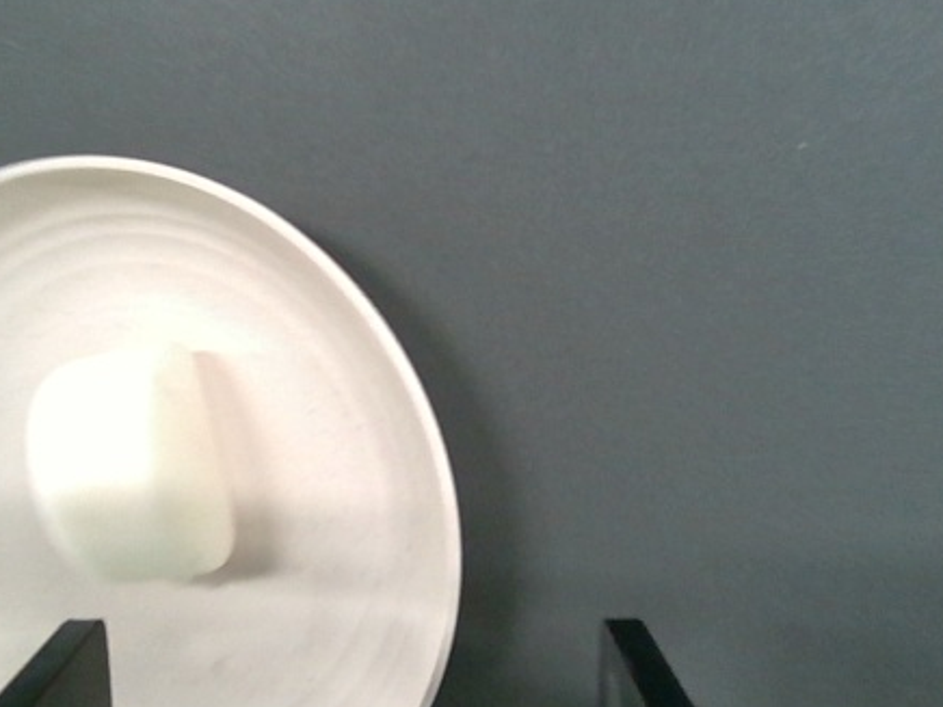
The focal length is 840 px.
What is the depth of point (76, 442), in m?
0.205
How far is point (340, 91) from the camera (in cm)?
22.9
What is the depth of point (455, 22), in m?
0.220
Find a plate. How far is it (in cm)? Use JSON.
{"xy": [323, 481], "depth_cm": 23.1}
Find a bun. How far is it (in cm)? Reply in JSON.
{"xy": [128, 465], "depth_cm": 20.4}
